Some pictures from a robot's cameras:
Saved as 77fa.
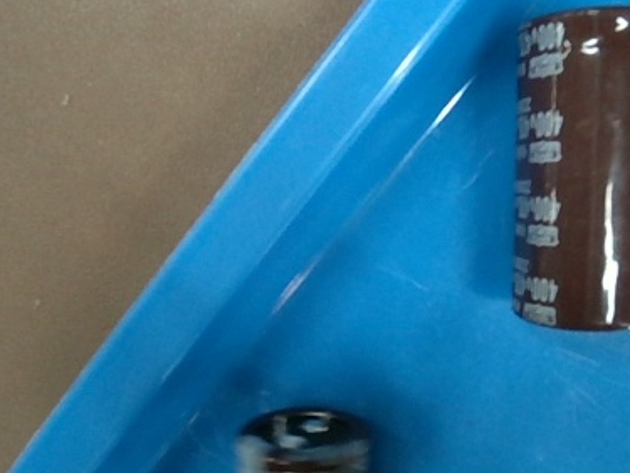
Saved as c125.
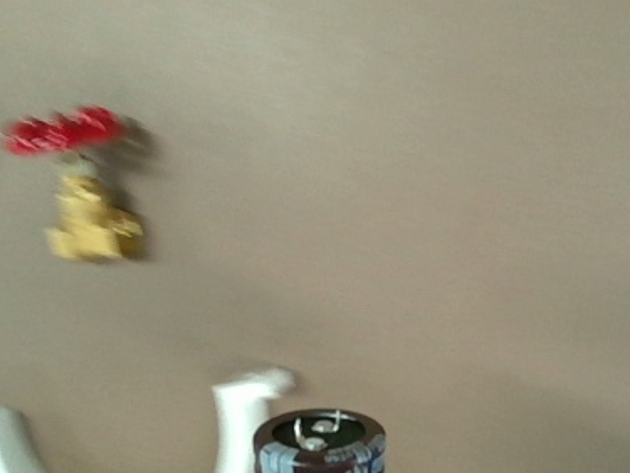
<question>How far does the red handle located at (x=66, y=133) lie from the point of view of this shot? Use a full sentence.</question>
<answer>From the lens, the red handle located at (x=66, y=133) is about 307 millimetres away.</answer>
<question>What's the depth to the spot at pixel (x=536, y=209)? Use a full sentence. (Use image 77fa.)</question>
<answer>From where the picture was taken, the spot at pixel (x=536, y=209) is about 129 millimetres away.</answer>
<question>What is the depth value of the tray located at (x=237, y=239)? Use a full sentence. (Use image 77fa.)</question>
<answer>In camera coordinates, the tray located at (x=237, y=239) has a depth of 125 millimetres.</answer>
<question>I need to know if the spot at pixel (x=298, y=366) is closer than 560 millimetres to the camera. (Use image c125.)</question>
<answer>Yep</answer>
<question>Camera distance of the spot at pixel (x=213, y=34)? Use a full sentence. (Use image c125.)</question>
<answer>The camera depth at the spot at pixel (x=213, y=34) is 325 millimetres.</answer>
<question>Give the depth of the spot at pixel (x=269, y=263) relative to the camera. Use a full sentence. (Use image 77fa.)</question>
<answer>The estimated depth of the spot at pixel (x=269, y=263) from the camera is 130 millimetres.</answer>
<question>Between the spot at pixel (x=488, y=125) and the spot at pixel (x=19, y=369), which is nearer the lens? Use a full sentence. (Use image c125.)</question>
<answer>For the spot at pixel (x=19, y=369) versus the spot at pixel (x=488, y=125), closer to the camera is the spot at pixel (x=488, y=125).</answer>
